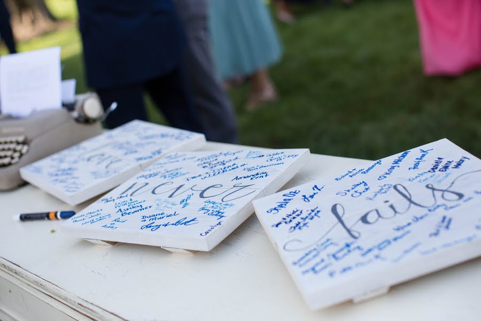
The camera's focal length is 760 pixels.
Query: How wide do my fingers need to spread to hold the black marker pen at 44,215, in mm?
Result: 15 mm
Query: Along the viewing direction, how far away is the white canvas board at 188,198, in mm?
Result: 1386 mm
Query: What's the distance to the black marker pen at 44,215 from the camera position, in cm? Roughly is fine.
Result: 153 cm
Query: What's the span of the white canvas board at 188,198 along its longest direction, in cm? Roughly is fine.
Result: 46 cm
